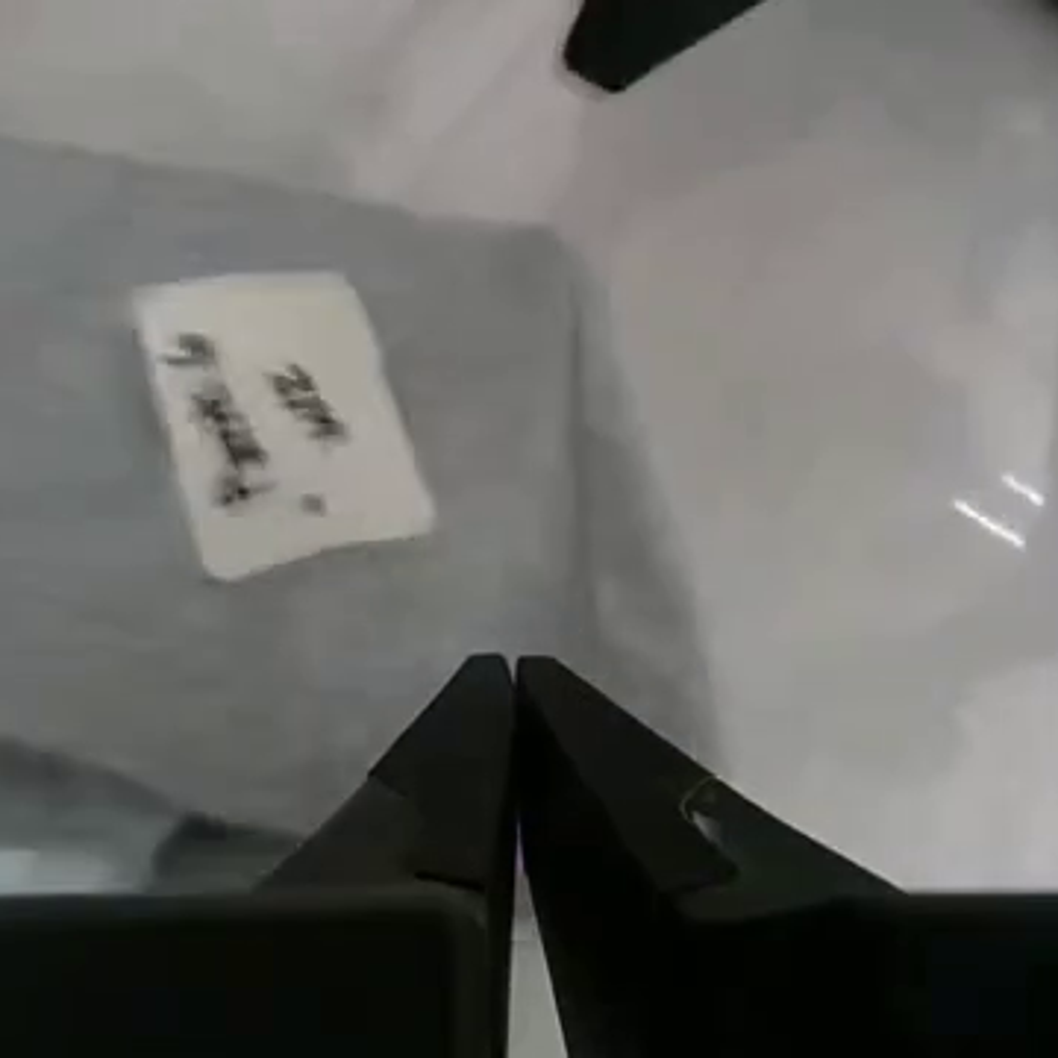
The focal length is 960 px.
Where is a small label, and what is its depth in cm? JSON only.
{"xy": [292, 454], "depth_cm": 17.5}
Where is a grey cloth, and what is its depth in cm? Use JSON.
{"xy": [33, 630], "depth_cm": 14.7}
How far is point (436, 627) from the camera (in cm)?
17.1
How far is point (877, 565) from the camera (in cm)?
21.1
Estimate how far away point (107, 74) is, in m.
0.19
